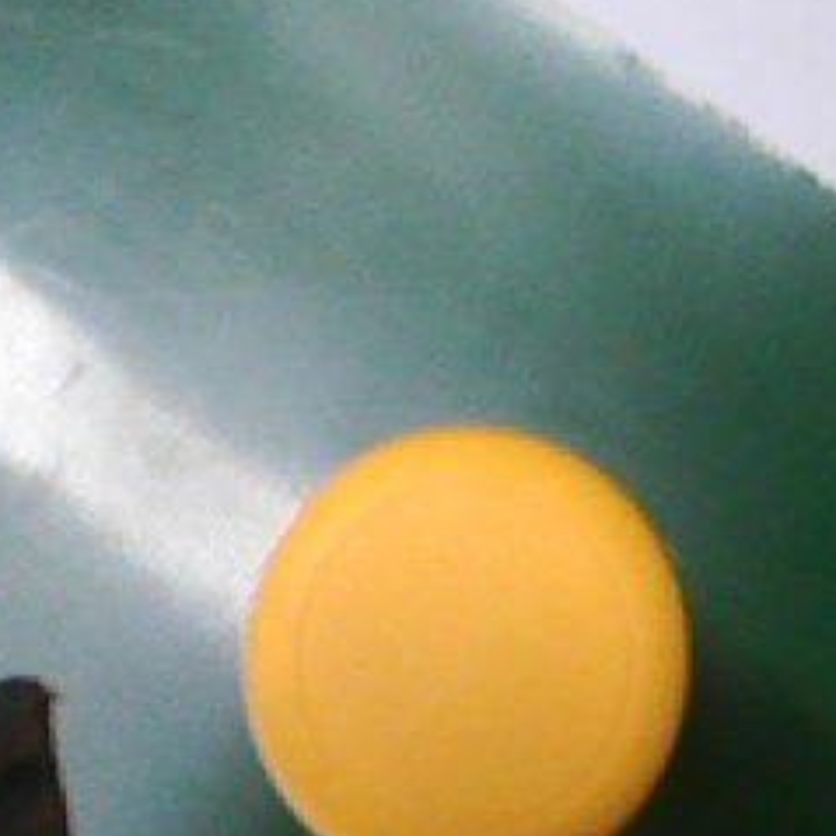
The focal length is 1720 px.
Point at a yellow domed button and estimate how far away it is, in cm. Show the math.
Position in the image: (463, 680)
Edges: (246, 661), (687, 661)
Span in pixels = 687 − 246 = 441 px
Actual span ≈ 3.8 cm
Depth = focal length × actual span ÷ span in pixels = 1720 × 3.8 ÷ 441 = 14.8 cm
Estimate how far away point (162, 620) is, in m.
0.22
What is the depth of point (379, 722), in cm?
14.5
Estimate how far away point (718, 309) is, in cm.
22.8
